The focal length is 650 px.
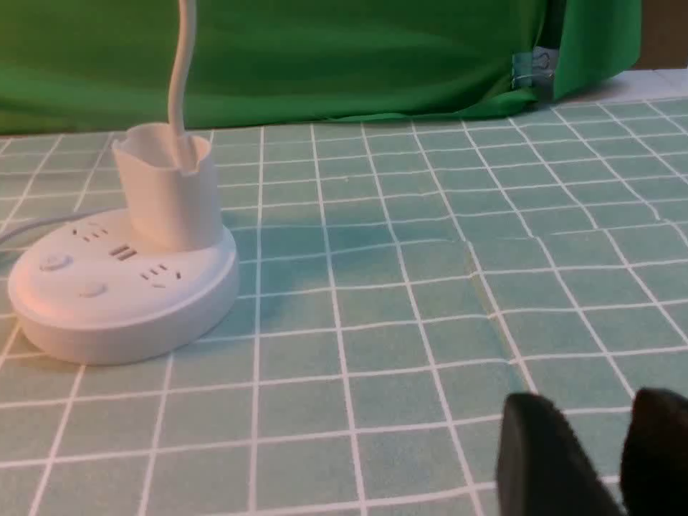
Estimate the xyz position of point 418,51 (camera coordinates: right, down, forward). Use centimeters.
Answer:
(7.0, -19.5, 61.5)

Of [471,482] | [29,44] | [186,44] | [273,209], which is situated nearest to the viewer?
[471,482]

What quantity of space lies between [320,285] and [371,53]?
28.8 centimetres

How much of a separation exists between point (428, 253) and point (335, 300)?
0.081 m

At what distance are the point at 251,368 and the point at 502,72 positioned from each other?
1.405ft

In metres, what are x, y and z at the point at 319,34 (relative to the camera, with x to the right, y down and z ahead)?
(-0.023, -0.204, 0.598)

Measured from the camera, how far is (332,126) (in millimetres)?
625

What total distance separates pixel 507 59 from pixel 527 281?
30.4 cm

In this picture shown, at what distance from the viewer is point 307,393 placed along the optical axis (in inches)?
13.32

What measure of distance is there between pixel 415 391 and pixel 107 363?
16.9cm

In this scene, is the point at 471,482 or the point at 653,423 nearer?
the point at 653,423

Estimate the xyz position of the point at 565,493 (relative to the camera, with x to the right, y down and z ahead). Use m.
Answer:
(0.029, 0.031, 0.086)

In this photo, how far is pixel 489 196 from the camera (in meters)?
0.512

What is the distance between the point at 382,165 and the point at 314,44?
141 mm

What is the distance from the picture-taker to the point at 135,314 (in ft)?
1.151

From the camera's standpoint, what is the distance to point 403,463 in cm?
30.1

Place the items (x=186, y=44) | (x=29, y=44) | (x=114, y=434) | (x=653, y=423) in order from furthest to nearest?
(x=29, y=44)
(x=186, y=44)
(x=114, y=434)
(x=653, y=423)

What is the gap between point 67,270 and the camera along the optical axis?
0.379 metres

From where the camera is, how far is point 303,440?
313 mm

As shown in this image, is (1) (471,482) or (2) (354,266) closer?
(1) (471,482)

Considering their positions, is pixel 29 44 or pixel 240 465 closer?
pixel 240 465

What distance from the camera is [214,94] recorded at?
62.3 centimetres

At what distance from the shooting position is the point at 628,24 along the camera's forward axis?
0.649 metres
